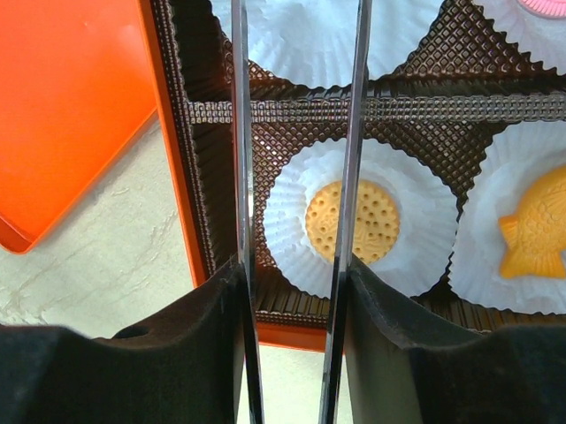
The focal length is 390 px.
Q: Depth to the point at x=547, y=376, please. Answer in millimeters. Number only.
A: 30
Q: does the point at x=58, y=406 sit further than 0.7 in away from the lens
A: Yes
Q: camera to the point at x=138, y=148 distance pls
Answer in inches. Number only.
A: 8.8
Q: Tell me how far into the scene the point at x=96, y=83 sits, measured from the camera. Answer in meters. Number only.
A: 0.209
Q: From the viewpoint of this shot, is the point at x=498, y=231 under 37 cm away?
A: Yes
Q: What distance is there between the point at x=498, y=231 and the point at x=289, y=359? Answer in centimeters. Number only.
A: 16.1
